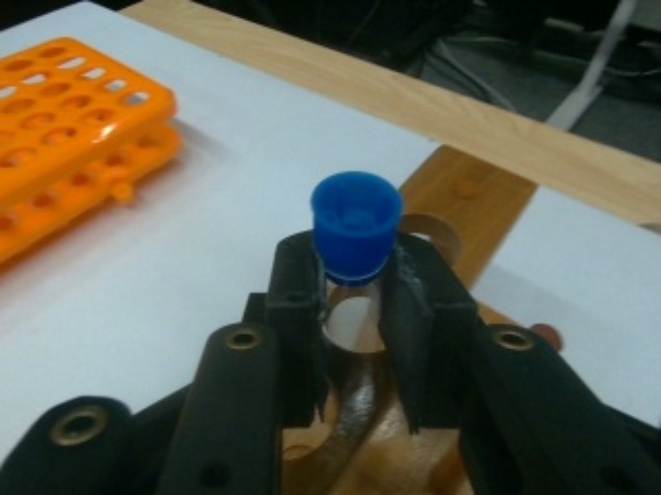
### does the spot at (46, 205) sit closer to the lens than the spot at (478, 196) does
no

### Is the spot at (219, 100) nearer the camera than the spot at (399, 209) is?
no

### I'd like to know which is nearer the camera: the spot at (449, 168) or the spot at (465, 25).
the spot at (449, 168)

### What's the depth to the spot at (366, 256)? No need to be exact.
7 cm

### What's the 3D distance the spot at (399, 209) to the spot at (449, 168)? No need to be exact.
9 cm

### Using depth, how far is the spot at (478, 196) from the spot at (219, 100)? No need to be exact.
25 cm

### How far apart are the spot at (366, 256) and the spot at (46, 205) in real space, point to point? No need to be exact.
22 cm

